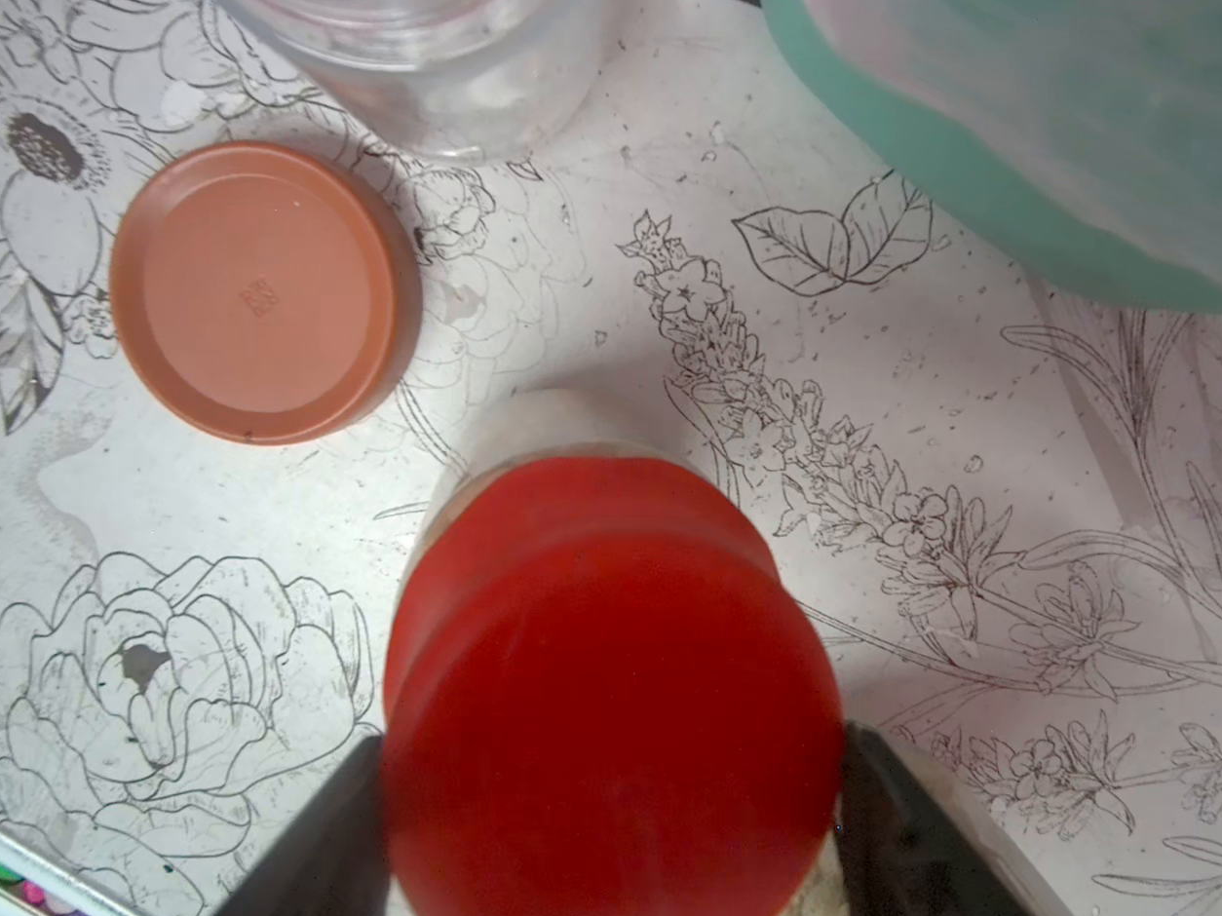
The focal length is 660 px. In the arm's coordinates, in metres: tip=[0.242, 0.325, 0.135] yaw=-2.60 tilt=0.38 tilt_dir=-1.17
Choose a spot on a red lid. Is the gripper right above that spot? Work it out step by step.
Red lid: pixel (609, 780)
Where the gripper would land: (620, 776)
Offset right in the picture: about -0.002 m
Offset up in the picture: about 0.006 m
Picture right, in the arm's axes = (cos(yaw), sin(yaw)) = (cos(-2.60), sin(-2.60)) = (-0.857, -0.516)
Picture up, in the arm's axes = (-sin(yaw), cos(yaw)) = (0.516, -0.857)
Move = offset right * picture right + offset up * picture up = -0.002 * (-0.857, -0.516) + 0.006 * (0.516, -0.857) = (0.005, -0.004) m
New position = tip + move = (0.242, 0.325) + (0.005, -0.004) = (0.247, 0.321) m
Length of the move = sqrt(0.005^2 + (-0.004)^2) = 0.006 m
Lined up (within 0.02 m)? 0.006 < 0.02, so yes
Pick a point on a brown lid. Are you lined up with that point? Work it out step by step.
Brown lid: pixel (265, 272)
Where the gripper would land: (620, 776)
Offset right in the picture: about -0.096 m
Offset up in the picture: about 0.077 m
Picture right, in the arm's axes = (cos(yaw), sin(yaw)) = (cos(-2.60), sin(-2.60)) = (-0.857, -0.516)
Picture up, in the arm's axes = (-sin(yaw), cos(yaw)) = (0.516, -0.857)
Move = offset right * picture right + offset up * picture up = -0.096 * (-0.857, -0.516) + 0.077 * (0.516, -0.857) = (0.122, -0.016) m
New position = tip + move = (0.242, 0.325) + (0.122, -0.016) = (0.364, 0.309) m
Length of the move = sqrt(0.122^2 + (-0.016)^2) = 0.123 m
Lined up (within 0.02 m)? 0.123 >= 0.02, so no
